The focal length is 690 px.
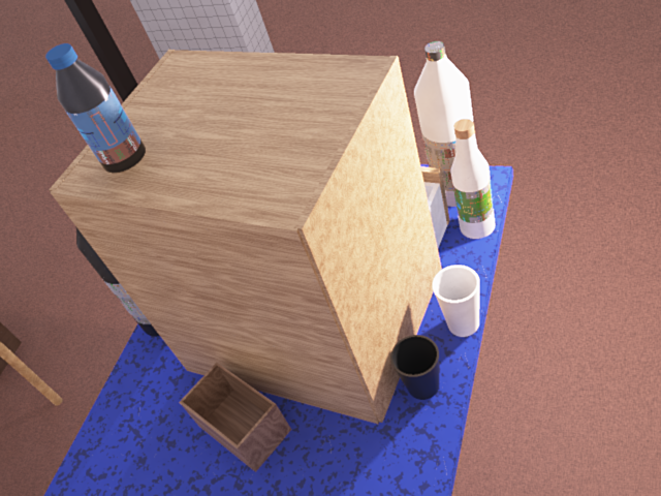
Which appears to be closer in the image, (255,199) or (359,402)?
(255,199)

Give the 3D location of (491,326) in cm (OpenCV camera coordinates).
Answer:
(45.2, 22.0, 194.2)

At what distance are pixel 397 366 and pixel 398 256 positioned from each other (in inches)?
6.33

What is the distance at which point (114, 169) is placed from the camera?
84.6 centimetres

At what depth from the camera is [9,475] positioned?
2.016 meters

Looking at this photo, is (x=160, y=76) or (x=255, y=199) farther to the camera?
(x=160, y=76)

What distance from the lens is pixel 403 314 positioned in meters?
1.030

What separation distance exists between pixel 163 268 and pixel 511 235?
1.465m

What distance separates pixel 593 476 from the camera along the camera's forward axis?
160.9 cm

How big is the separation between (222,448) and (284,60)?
1.911ft

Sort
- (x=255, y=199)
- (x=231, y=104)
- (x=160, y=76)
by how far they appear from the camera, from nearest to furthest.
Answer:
(x=255, y=199) → (x=231, y=104) → (x=160, y=76)

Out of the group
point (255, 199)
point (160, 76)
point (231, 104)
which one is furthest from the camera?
point (160, 76)

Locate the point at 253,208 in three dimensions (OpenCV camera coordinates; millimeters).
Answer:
(-83, -43, 745)

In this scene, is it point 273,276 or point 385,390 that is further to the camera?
point 385,390

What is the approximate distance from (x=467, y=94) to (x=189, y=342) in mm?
588

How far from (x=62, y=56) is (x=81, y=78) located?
0.030 meters

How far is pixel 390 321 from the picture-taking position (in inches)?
38.80

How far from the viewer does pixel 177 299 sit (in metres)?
0.956

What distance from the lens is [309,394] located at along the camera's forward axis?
1.033m

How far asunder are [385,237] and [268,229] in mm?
238

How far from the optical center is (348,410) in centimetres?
102.3

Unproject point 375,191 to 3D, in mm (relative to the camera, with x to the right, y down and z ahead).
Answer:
(56, -70, 864)

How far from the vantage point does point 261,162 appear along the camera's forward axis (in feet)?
2.599
